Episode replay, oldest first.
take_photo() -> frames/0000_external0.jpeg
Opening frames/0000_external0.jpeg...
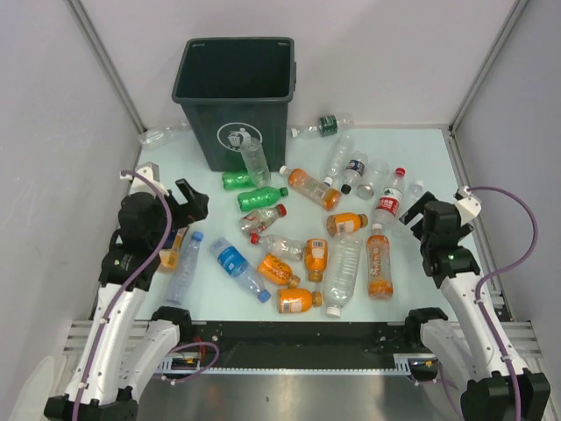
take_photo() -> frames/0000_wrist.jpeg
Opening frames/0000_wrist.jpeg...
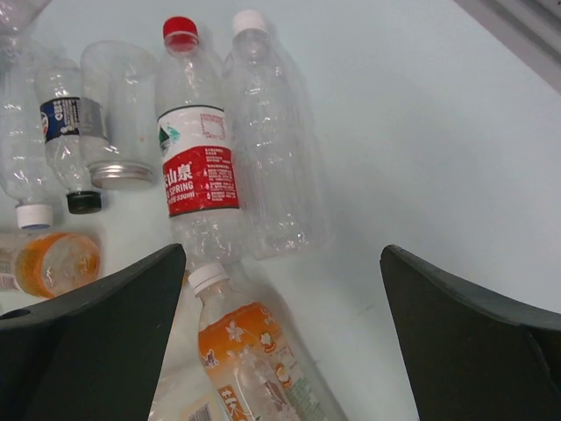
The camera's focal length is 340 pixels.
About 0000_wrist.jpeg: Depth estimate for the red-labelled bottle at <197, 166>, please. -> 27 centimetres
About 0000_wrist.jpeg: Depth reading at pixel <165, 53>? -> 32 centimetres
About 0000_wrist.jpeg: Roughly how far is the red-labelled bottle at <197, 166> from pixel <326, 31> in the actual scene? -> 17 centimetres
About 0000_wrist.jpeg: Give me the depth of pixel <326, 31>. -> 31 centimetres
